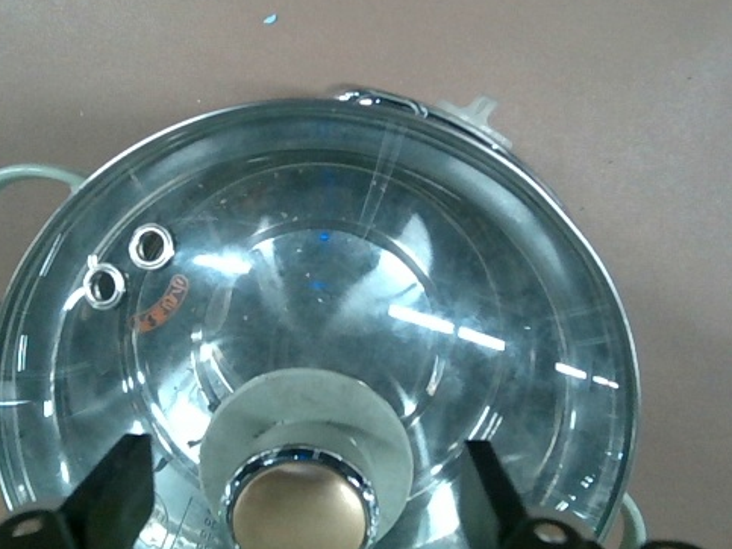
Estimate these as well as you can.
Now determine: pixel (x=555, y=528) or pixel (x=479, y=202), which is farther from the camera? Pixel (x=479, y=202).
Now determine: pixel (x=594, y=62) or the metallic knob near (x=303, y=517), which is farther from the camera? Pixel (x=594, y=62).
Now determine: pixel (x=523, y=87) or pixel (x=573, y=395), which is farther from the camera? Pixel (x=523, y=87).
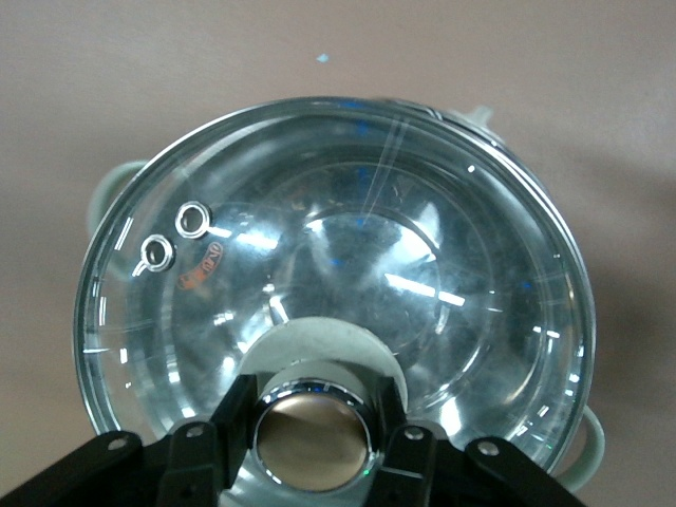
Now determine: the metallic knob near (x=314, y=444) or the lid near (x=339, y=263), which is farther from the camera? The lid.
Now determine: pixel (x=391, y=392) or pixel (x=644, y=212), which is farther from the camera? Pixel (x=644, y=212).
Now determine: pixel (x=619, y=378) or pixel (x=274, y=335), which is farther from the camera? Pixel (x=619, y=378).
